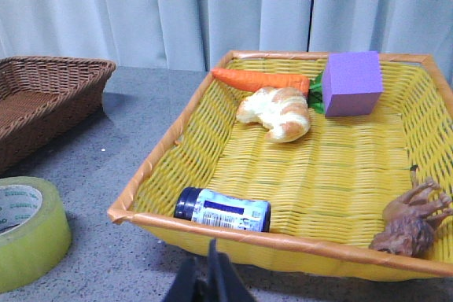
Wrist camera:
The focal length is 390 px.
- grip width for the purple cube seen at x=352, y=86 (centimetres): 7
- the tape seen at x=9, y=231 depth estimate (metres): 0.32
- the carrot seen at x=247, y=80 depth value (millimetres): 526
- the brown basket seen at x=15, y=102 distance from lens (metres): 0.67
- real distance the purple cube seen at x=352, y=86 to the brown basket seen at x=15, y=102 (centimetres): 54
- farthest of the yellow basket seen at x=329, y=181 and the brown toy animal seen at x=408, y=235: yellow basket
